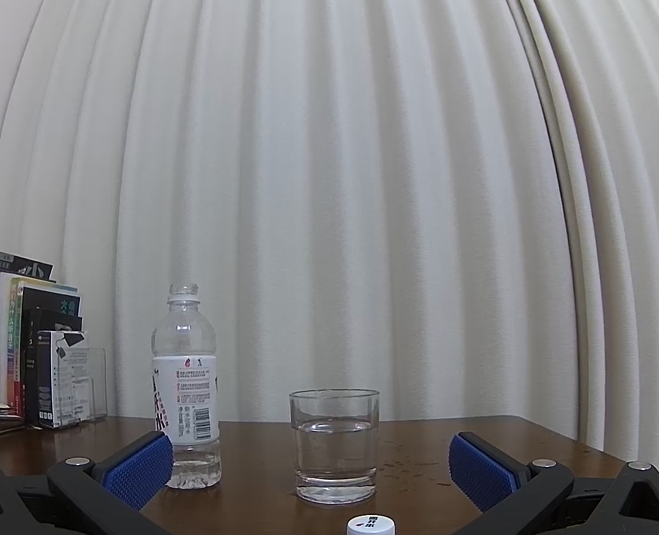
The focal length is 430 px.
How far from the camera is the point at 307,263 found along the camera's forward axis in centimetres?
78.8

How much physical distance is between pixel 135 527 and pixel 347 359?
2.279 feet

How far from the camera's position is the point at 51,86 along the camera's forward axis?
887 millimetres

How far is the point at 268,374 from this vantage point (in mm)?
739

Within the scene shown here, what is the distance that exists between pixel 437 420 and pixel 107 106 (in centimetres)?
92.8

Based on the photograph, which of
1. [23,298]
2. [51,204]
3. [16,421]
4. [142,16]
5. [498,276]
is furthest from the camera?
[142,16]

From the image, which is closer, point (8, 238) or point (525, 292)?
point (525, 292)

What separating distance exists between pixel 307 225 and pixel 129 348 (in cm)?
39.9

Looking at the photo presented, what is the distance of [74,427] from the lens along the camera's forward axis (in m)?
0.57

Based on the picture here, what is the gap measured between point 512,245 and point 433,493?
0.55 metres

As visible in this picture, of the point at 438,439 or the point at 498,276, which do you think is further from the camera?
the point at 498,276

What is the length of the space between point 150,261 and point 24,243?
1.093 ft

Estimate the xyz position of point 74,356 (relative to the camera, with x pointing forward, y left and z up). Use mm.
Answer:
(600, 400, -129)

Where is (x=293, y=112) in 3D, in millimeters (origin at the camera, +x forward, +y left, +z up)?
(834, 69, 308)

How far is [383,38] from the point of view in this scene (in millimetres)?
845

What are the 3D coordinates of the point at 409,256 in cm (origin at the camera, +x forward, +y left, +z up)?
(75.6, -13.8, 2.1)

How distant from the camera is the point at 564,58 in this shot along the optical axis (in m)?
0.74

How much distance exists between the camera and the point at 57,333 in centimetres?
56.3

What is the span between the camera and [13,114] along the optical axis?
2.922ft

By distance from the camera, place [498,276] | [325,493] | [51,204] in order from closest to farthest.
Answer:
[325,493] < [498,276] < [51,204]

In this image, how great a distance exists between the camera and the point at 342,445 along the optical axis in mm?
309

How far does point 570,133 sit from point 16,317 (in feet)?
3.32

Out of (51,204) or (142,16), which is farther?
(142,16)
